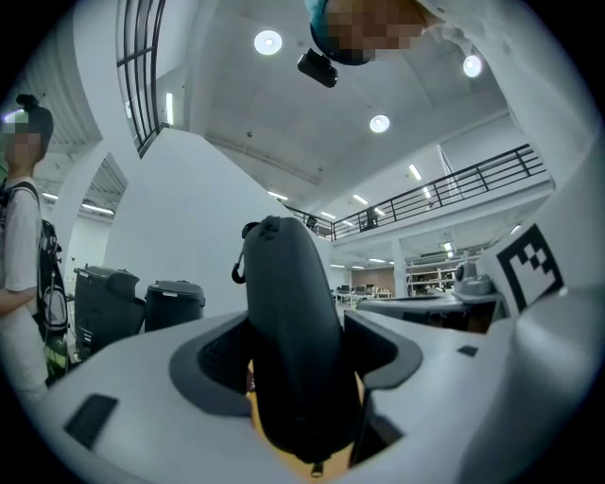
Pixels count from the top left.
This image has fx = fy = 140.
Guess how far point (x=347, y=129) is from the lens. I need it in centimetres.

about 321.4 cm

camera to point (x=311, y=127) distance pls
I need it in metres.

about 3.299 m

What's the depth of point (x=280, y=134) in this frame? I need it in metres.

about 3.594 m

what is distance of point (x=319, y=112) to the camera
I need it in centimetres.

about 288.7 cm

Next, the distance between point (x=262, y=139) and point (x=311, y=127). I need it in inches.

about 60.6 in

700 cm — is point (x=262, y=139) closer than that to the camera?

yes

